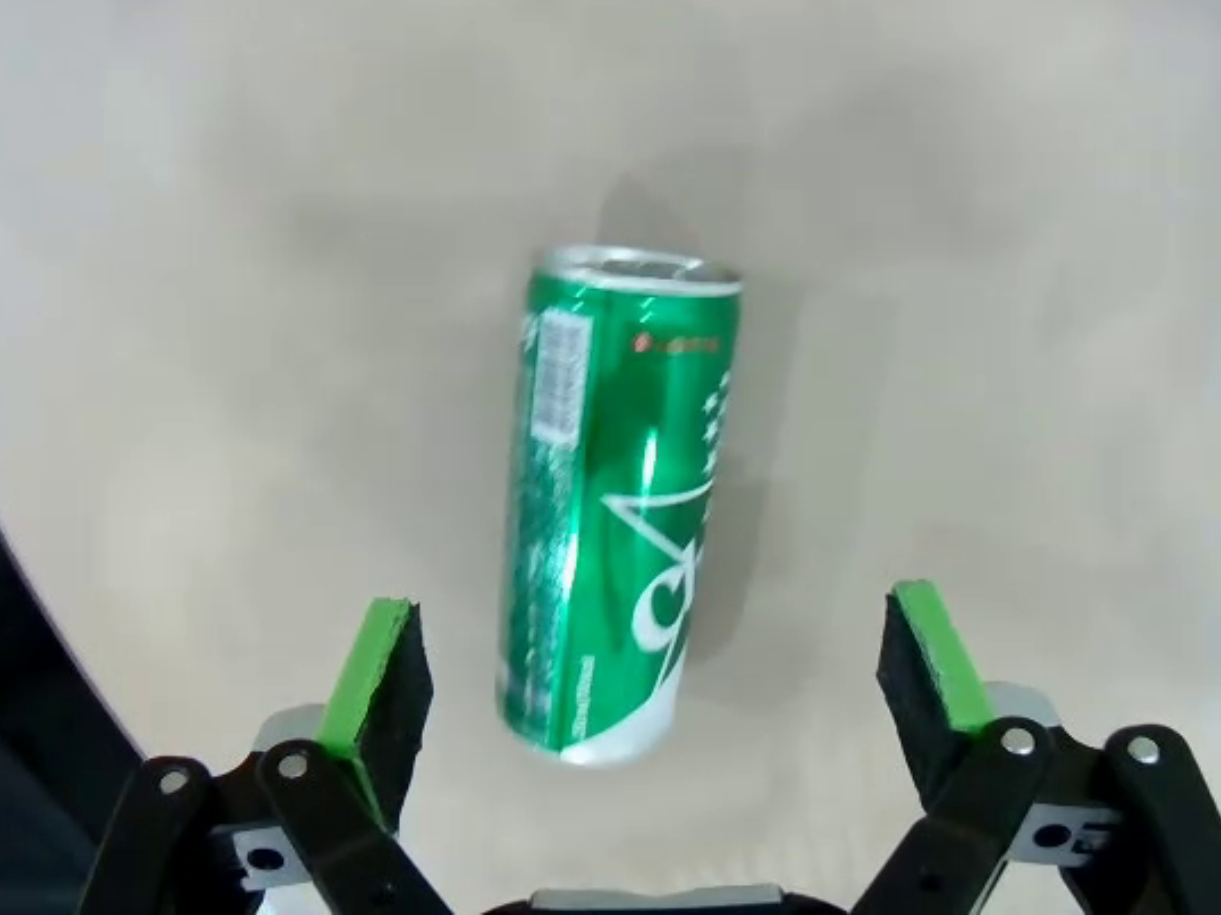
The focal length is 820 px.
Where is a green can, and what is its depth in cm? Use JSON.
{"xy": [629, 330], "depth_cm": 17.3}
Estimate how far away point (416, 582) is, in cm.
25.8
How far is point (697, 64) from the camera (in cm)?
20.6
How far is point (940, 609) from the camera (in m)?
0.124
